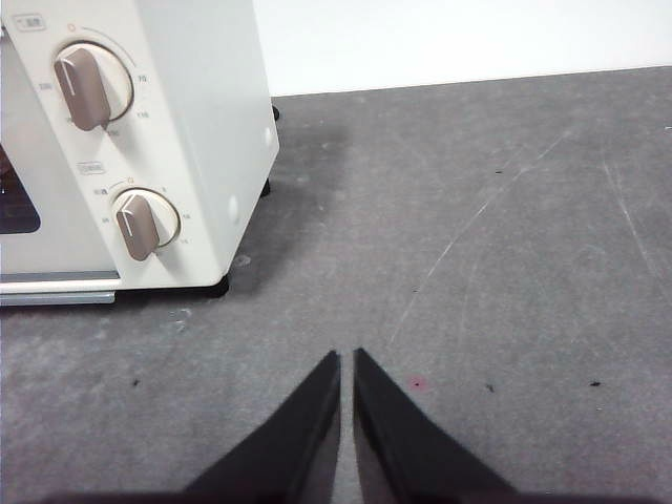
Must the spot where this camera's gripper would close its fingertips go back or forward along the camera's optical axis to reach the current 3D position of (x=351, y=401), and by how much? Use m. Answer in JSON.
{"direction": "forward", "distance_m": 0.123}

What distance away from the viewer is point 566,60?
65.0 centimetres

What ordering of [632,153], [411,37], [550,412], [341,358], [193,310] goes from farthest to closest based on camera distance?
[411,37], [632,153], [193,310], [341,358], [550,412]

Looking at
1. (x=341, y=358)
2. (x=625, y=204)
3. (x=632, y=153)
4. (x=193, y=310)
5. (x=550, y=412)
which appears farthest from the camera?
(x=632, y=153)

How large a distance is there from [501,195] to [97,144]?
12.12 inches

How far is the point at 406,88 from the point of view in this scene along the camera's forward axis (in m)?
0.68

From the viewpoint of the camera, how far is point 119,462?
231mm

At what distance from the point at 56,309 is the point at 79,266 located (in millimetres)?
61

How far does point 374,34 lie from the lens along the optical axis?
25.19 inches

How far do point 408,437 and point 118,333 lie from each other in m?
0.28

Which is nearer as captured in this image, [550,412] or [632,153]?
[550,412]

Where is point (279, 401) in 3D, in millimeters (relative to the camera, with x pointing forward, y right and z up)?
(252, -34, -80)

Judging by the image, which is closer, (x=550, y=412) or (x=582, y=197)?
(x=550, y=412)

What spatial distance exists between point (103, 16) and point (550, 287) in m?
0.29

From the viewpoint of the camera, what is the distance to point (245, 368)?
0.898 feet

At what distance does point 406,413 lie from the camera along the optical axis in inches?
3.39

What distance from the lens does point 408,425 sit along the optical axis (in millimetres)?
82

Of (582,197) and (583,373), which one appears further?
(582,197)

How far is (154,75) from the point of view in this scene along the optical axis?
21.9cm

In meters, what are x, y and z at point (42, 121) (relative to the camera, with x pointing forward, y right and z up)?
(0.238, -0.151, 0.065)

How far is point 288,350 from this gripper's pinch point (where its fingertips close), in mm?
165

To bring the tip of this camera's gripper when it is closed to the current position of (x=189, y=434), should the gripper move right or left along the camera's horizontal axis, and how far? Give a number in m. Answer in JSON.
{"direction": "left", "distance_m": 0.079}

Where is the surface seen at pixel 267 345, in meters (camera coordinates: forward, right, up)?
(0.286, -0.047, -0.058)

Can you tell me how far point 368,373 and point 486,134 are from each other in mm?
465

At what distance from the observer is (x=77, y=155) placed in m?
0.25

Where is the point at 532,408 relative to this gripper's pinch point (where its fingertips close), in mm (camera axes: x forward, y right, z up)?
(111, 92, -49)

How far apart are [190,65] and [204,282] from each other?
12.5 cm
